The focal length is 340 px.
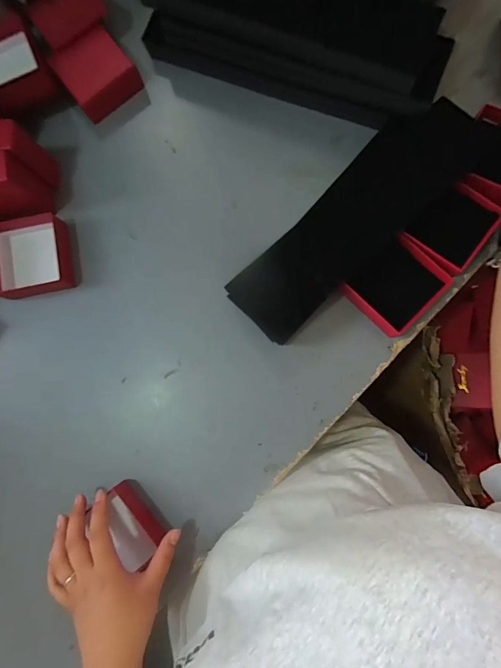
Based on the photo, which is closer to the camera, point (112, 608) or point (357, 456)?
point (112, 608)

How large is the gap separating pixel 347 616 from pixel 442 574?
61 millimetres

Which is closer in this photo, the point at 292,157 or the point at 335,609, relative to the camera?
the point at 335,609

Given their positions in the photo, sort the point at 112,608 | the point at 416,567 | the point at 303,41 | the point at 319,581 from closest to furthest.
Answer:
the point at 416,567 < the point at 319,581 < the point at 112,608 < the point at 303,41

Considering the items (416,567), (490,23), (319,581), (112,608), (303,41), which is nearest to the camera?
(416,567)

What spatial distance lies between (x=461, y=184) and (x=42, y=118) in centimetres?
53.9

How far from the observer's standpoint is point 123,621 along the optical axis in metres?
0.32

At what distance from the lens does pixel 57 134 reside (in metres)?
0.49

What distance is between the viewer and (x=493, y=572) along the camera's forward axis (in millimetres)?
193

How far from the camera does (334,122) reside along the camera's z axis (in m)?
0.43

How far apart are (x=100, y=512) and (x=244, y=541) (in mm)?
153

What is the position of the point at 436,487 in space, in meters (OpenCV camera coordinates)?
(0.220, 0.182, 0.407)

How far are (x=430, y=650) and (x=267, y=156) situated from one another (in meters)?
0.48

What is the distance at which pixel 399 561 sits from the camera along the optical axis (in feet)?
0.70

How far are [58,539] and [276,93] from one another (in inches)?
22.76

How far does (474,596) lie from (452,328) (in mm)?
487

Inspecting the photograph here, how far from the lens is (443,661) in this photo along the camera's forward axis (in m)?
0.17

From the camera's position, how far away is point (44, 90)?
44.9 cm

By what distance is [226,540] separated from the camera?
1.218 feet

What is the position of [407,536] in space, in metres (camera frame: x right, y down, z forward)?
(0.105, 0.135, 0.230)

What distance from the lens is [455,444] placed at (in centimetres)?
51.6

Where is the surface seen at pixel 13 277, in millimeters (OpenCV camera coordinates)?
(-309, -74, 449)

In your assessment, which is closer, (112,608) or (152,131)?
(112,608)
